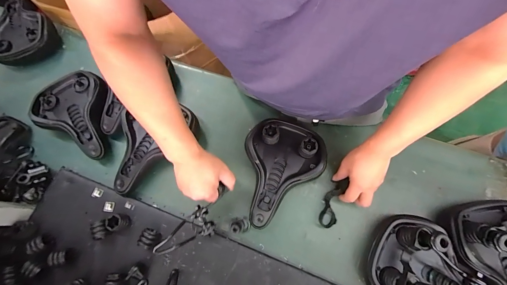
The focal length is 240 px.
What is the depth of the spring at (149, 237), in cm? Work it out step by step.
Edge pixels: (154, 229), (145, 248)
Actual span ≈ 4.6 cm
Span in pixels = √((154 - 145)² + (248 - 229)²) = 21 px
Depth = focal length × actual span / span in pixels = 240 × 4.6 / 21 = 52.6 cm
